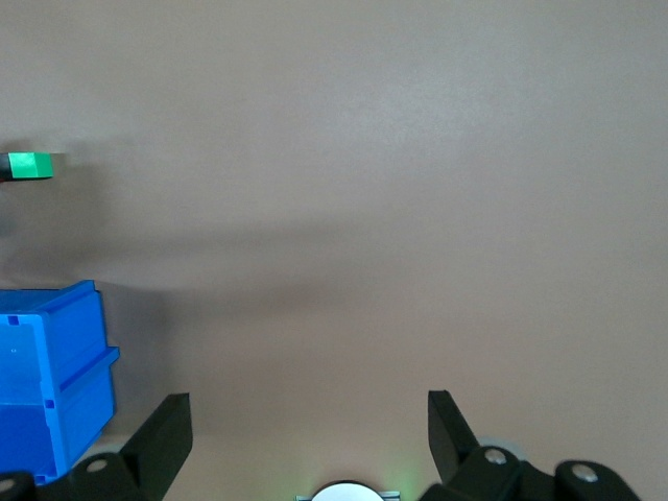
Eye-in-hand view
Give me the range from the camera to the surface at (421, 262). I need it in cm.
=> About 60.8cm.
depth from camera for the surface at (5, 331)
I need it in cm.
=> About 65.6cm.
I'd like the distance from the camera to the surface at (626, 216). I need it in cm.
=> About 57.8cm.
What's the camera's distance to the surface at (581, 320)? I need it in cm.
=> About 61.8cm.
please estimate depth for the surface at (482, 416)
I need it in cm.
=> About 66.3cm.
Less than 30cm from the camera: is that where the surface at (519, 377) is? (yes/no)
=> No.
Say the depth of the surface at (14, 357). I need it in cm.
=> About 66.6cm.
